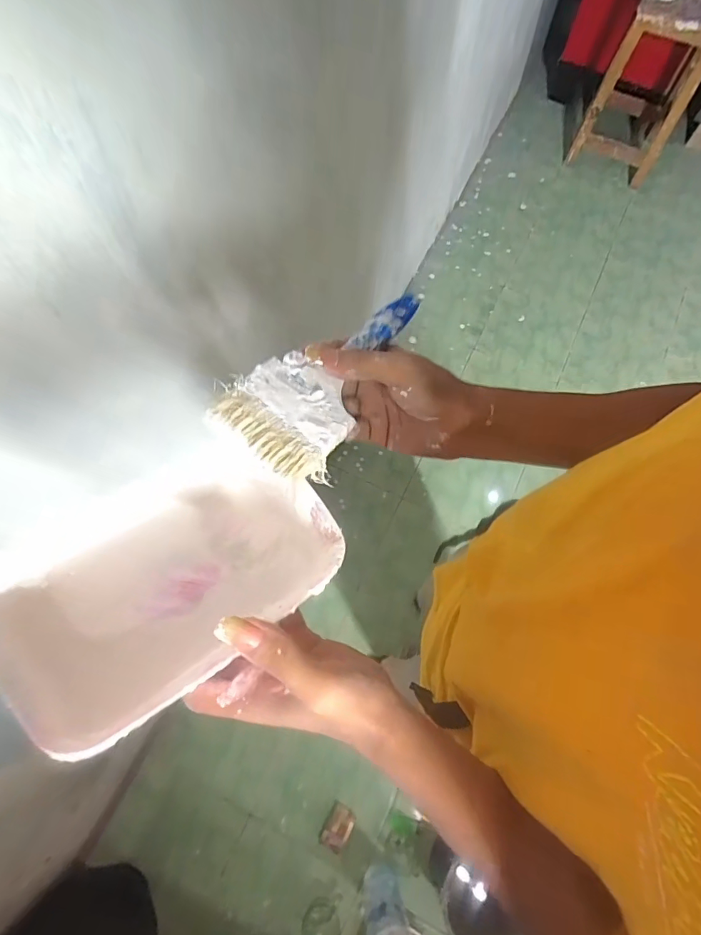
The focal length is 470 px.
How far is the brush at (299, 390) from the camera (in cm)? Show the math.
Opposite edges: (407, 293), (310, 479)
Actual size across the line of sight: about 15.2 cm
Size in the image = sqrt((407 - 310)^2 + (479 - 293)^2) = 210 px
Distance = focal length * actual size / size in the image = 470 * 15.2 / 210 = 34.0 cm
